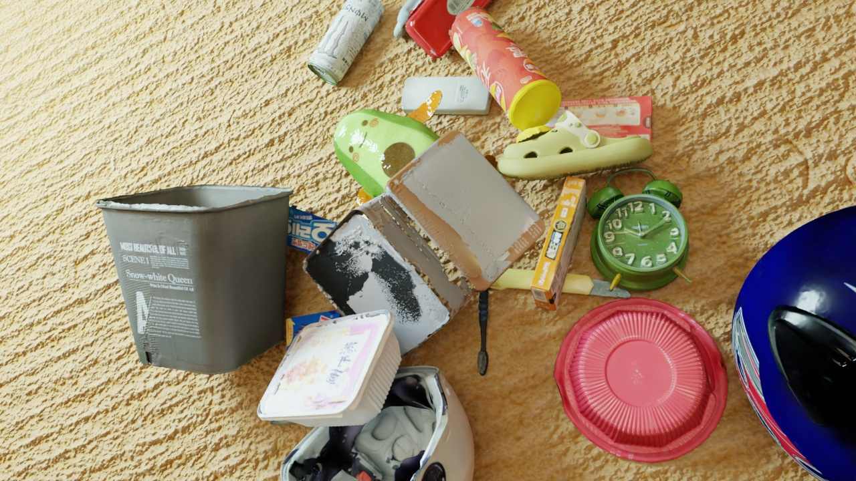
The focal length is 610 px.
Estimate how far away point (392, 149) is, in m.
0.814
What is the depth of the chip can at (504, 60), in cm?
83.3
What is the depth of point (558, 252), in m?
0.744
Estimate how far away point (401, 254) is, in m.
0.690
